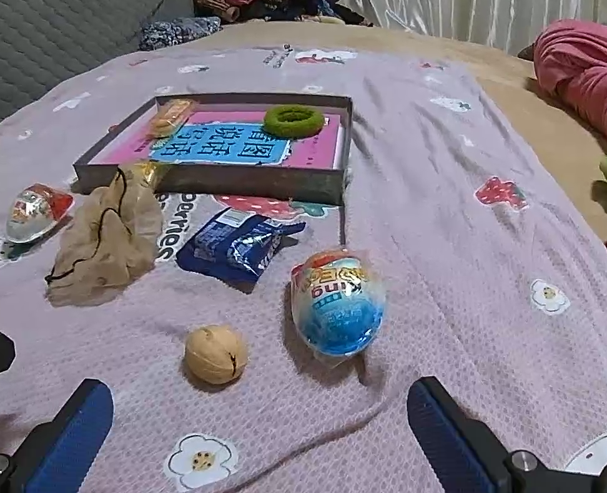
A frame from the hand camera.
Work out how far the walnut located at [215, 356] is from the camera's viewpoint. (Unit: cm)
18.6 centimeters.

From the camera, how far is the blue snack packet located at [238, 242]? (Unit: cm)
26.1 centimeters.

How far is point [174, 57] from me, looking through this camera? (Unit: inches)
35.1 inches.

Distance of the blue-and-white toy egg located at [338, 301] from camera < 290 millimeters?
Yes.

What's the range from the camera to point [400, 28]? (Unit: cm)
218.9 centimeters.

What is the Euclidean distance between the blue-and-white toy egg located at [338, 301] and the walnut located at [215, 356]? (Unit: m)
0.069 meters.

